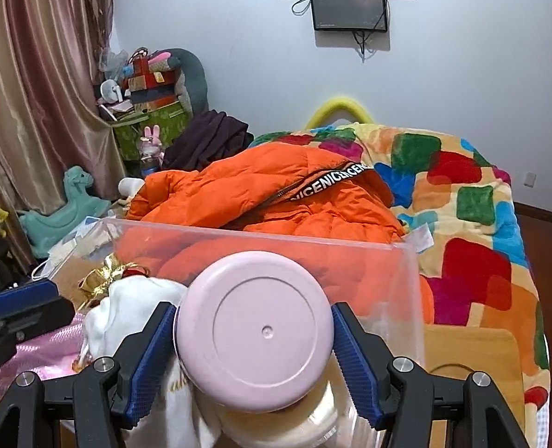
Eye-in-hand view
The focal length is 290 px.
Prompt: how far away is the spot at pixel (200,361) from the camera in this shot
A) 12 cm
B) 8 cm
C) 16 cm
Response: B)

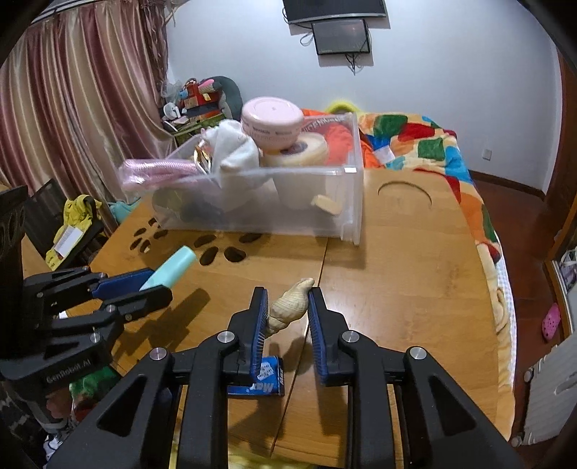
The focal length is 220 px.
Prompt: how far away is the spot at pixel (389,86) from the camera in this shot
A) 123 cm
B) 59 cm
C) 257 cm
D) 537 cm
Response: A)

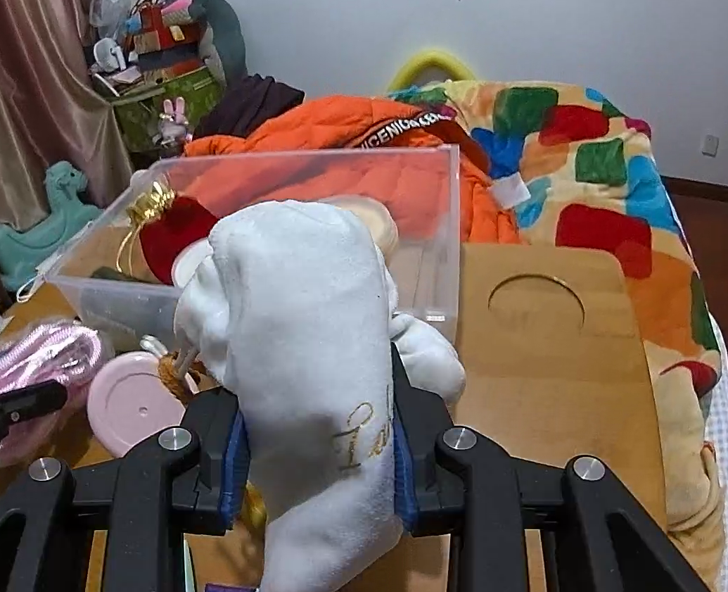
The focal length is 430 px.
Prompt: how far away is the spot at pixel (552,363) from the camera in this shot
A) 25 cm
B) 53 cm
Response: A)

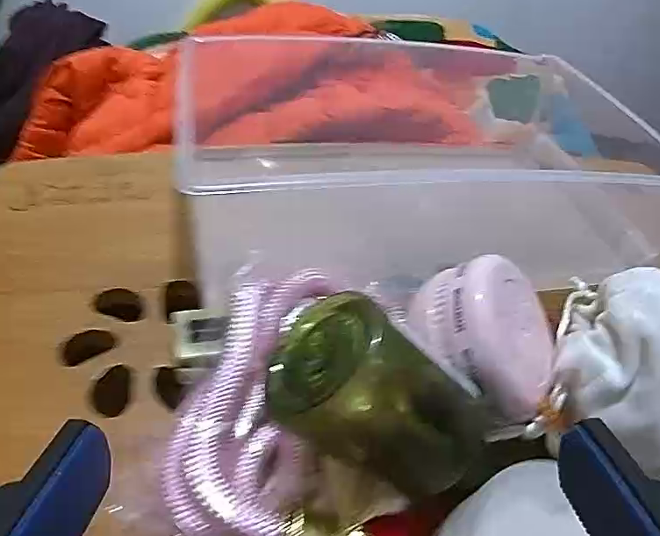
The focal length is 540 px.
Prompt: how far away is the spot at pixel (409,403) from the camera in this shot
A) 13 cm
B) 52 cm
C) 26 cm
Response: A)

